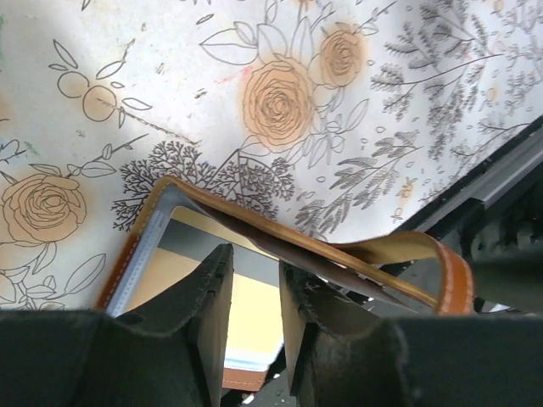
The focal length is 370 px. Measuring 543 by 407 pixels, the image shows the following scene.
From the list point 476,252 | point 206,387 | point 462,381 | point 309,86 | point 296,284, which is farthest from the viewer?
point 476,252

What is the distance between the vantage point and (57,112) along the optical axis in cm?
12.3

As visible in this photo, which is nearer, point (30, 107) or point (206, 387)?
point (206, 387)

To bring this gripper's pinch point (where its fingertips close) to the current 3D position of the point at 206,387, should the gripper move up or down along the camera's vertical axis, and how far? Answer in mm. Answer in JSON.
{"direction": "down", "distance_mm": 19}

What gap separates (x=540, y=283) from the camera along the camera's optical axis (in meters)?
0.14

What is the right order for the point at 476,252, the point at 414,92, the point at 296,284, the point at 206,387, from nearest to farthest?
the point at 206,387
the point at 296,284
the point at 414,92
the point at 476,252

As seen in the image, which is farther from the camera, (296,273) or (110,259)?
(110,259)

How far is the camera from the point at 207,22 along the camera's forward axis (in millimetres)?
142

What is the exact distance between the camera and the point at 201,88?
0.15 metres

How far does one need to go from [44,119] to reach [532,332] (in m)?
0.14

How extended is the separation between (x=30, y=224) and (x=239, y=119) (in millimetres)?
91

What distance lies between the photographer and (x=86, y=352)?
0.03 meters

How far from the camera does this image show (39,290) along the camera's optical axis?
0.13 meters

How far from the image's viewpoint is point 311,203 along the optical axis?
0.19m

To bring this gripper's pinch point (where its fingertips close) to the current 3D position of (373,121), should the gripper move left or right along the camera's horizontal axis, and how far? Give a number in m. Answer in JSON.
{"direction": "right", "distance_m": 0.063}

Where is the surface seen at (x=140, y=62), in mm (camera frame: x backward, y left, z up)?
(-133, 48, 52)

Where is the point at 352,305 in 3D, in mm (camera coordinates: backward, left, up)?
(-86, -19, -24)

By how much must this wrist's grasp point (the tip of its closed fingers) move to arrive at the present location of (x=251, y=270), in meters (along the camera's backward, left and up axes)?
(-0.025, 0.003, -0.012)

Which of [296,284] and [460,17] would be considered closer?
[296,284]

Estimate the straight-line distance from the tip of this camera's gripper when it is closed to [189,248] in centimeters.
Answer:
3.0

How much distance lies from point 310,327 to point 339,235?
0.15m

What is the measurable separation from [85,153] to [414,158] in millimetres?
186

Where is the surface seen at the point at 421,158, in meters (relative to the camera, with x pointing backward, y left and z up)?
(-0.233, -0.094, 0.028)

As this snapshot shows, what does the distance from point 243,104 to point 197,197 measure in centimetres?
4.8

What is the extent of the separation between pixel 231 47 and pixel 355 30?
6.8 cm

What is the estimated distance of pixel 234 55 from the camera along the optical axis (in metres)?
0.15

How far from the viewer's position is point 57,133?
0.12 metres
